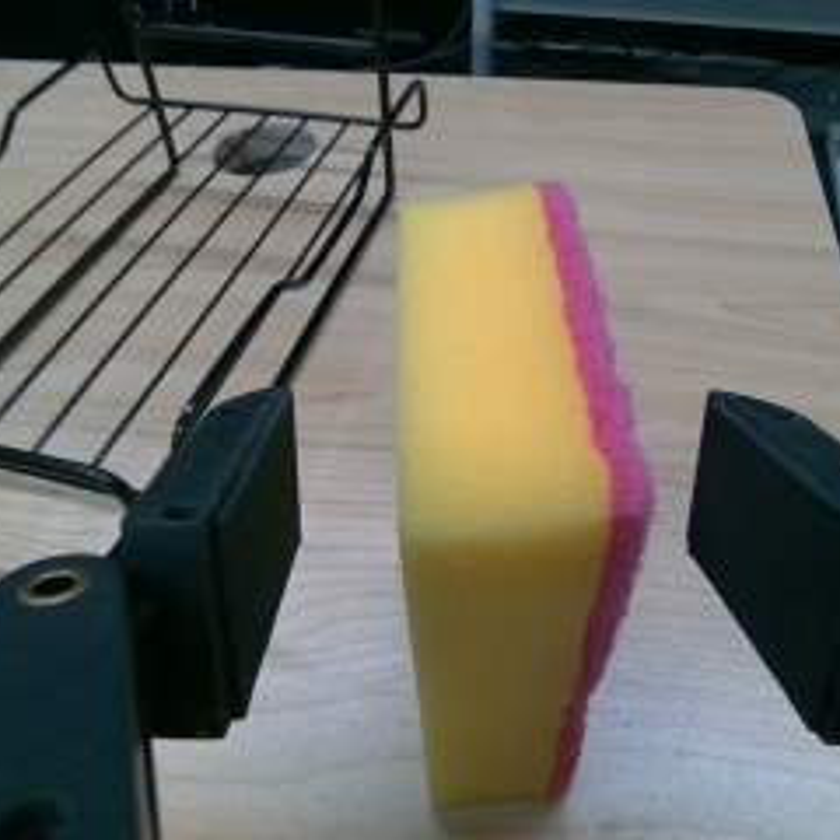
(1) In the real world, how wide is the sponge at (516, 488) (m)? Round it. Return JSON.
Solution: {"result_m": 0.03}
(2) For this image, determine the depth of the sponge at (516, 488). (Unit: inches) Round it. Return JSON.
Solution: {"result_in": 3}
